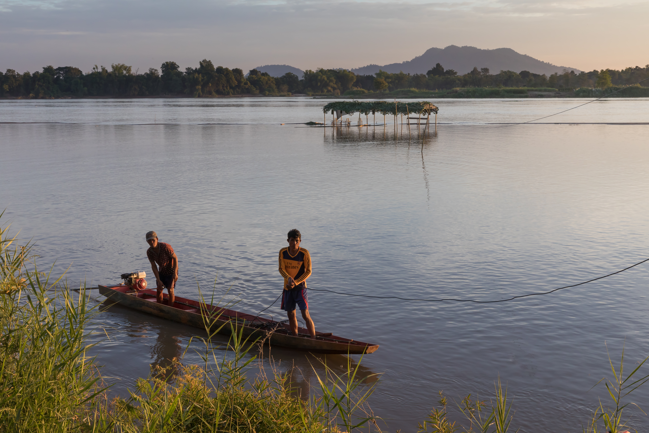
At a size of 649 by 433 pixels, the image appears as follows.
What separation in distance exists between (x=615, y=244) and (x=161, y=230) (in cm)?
1157

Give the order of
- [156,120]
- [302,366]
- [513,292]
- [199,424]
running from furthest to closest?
[156,120], [513,292], [302,366], [199,424]

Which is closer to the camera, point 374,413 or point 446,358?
point 374,413

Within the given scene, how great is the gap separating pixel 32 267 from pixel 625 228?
1454cm

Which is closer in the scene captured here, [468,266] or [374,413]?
[374,413]

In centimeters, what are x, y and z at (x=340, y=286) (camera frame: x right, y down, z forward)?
(32, 138, 1052)

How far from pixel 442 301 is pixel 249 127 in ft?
161

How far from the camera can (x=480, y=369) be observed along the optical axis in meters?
7.31

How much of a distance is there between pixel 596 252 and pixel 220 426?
33.9 ft

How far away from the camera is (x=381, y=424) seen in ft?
20.2

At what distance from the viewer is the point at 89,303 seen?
10.1m

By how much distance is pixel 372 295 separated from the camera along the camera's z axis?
10.1 meters

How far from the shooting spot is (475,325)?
871 cm

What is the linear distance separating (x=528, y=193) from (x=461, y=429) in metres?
15.0

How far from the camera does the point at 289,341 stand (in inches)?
305

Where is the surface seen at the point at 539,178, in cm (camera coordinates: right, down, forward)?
(913, -160, 2258)

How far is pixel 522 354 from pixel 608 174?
1872cm

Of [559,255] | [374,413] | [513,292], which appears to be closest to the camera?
[374,413]

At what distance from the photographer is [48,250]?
41.6 ft

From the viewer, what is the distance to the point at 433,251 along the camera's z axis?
12688 millimetres

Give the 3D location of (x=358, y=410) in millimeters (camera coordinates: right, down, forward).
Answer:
(413, 2329, 6398)

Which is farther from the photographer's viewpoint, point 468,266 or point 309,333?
point 468,266

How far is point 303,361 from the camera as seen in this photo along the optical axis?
25.0 feet
